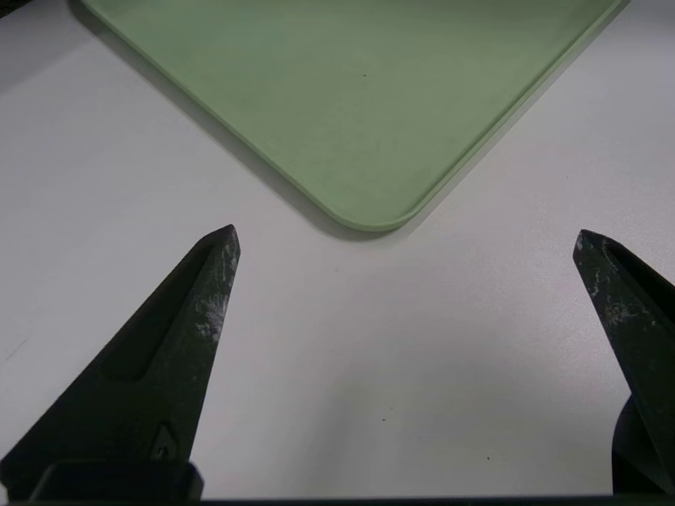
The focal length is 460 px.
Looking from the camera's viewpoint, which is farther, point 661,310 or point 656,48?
point 656,48

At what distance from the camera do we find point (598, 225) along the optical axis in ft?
0.816

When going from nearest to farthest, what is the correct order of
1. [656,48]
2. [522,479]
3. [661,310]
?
[661,310], [522,479], [656,48]

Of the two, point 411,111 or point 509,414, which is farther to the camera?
point 411,111

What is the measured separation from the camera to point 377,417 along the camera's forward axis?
211 mm

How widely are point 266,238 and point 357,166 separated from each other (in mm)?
66

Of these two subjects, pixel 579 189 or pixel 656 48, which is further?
pixel 656 48

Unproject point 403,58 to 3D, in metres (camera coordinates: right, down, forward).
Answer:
(0.043, -0.125, 0.288)

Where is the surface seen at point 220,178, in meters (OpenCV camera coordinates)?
(-0.064, -0.042, 0.258)

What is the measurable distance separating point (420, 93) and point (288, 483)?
228 millimetres

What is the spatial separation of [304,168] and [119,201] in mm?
100

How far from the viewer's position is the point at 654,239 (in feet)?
0.805

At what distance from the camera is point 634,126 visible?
0.900 ft

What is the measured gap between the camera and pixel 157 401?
0.079 metres

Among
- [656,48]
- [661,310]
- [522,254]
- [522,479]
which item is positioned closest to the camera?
[661,310]

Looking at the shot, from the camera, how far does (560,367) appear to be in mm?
219

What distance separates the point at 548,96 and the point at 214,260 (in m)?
0.261

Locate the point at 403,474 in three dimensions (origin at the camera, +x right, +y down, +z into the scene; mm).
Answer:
(30, 100, 202)

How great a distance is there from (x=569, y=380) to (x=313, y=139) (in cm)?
18.9

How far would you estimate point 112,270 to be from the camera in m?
0.237

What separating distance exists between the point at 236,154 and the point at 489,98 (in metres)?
0.159

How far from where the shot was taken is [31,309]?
23.0 cm

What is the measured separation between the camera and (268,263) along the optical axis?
0.785 feet
